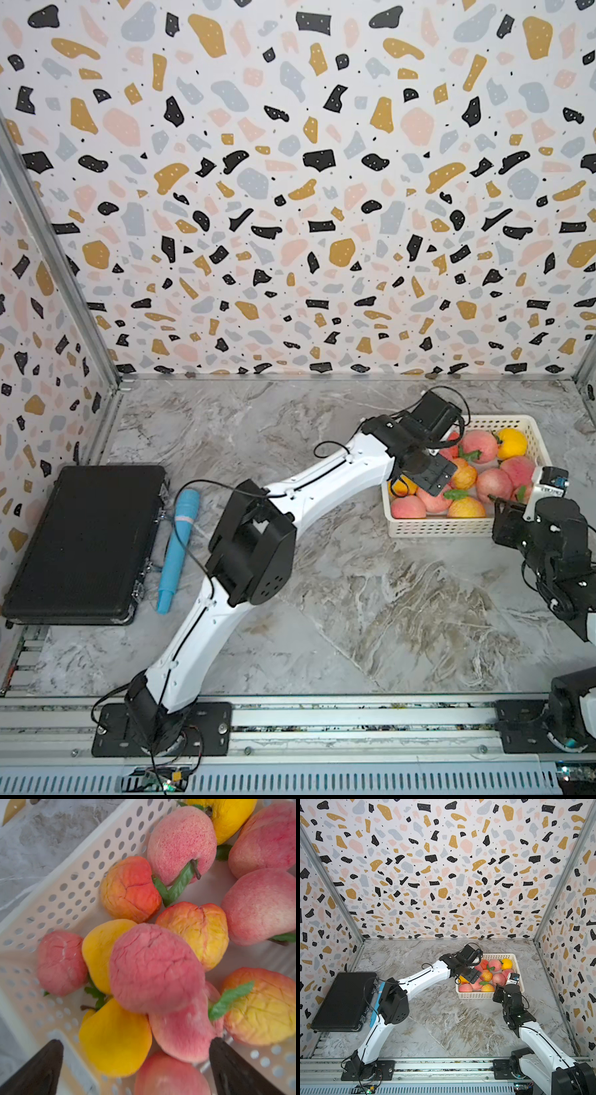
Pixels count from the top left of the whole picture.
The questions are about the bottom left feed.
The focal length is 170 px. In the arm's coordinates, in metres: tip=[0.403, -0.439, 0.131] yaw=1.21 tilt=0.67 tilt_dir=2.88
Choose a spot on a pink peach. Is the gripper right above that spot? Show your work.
Pink peach: pixel (154, 968)
Going straight down, the gripper lands at: (140, 1028)
Error right in the picture ≈ 0.010 m
Error up in the picture ≈ 0.040 m
Picture right, in the arm's axes = (cos(yaw), sin(yaw)) = (cos(1.21), sin(1.21)) = (0.353, 0.936)
Picture up, in the arm's axes = (-sin(yaw), cos(yaw)) = (-0.936, 0.353)
Move = error right × picture right + error up × picture up = 0.010 × (0.353, 0.936) + 0.040 × (-0.936, 0.353) = (-0.034, 0.023) m
Goal = tip + move = (0.403, -0.439) + (-0.034, 0.023) = (0.369, -0.416) m
Length of the move = √((-0.034)² + 0.023²) = 0.041 m
Lined up (within 0.02 m)? 0.041 ≥ 0.02, so no
